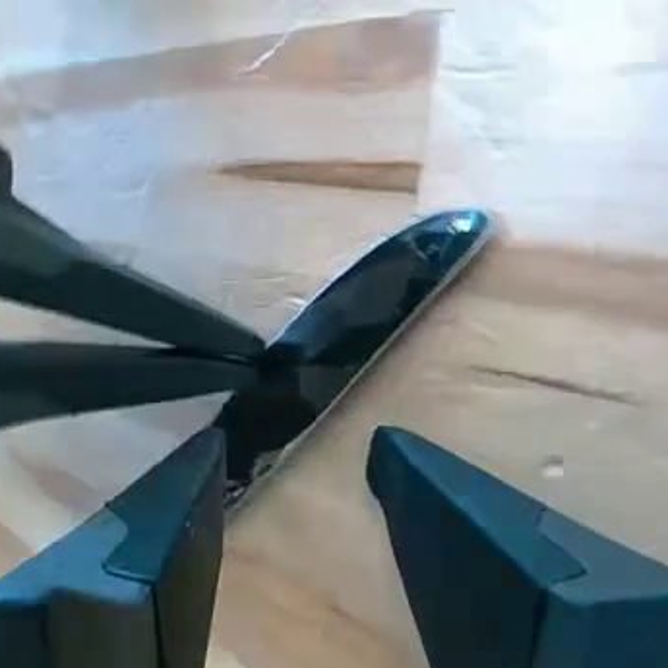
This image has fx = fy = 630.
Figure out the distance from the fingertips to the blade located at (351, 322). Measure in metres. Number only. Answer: 0.024
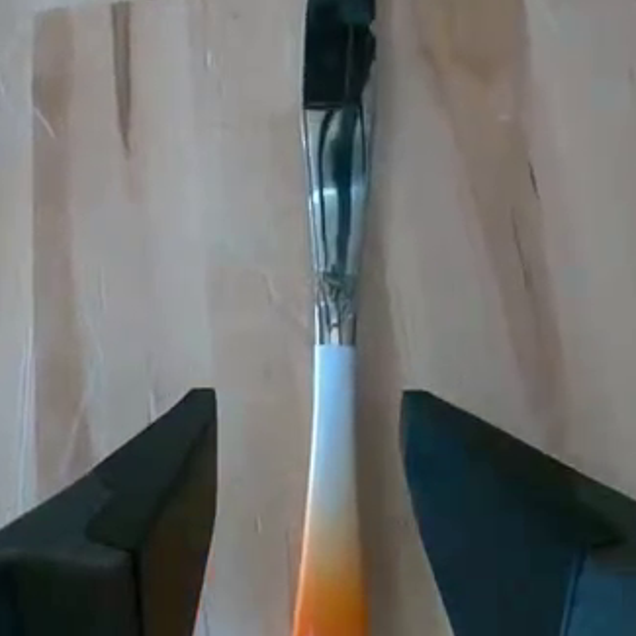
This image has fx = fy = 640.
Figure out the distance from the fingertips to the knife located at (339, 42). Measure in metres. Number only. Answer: 0.099
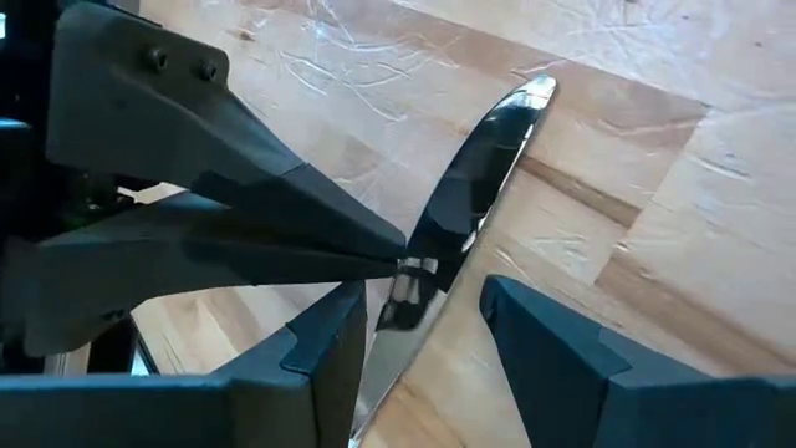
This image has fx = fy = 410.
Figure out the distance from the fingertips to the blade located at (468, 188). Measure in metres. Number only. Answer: 0.030
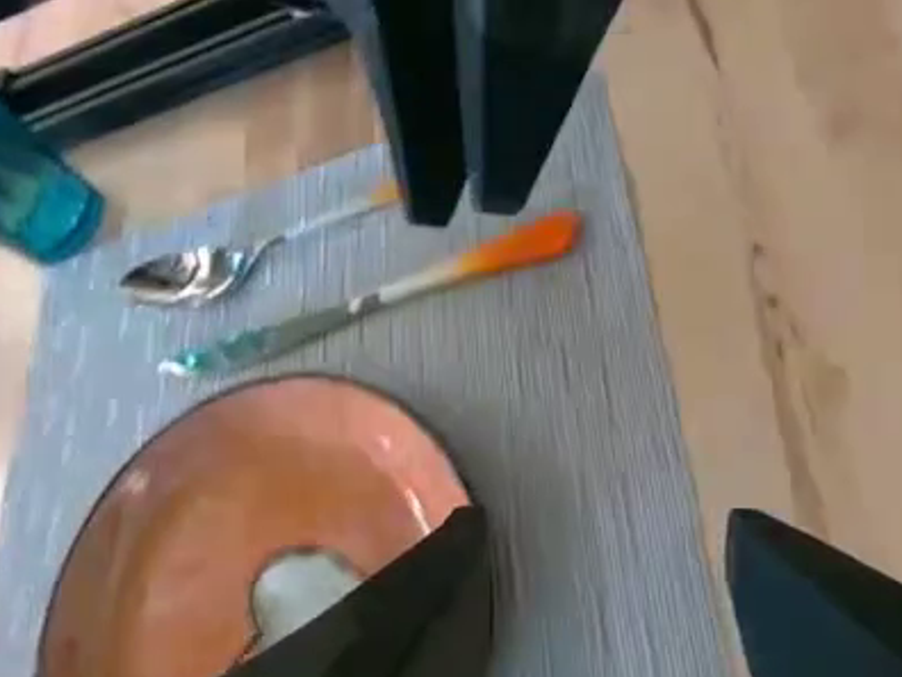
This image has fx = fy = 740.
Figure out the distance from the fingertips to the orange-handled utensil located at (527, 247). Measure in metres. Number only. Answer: 0.255
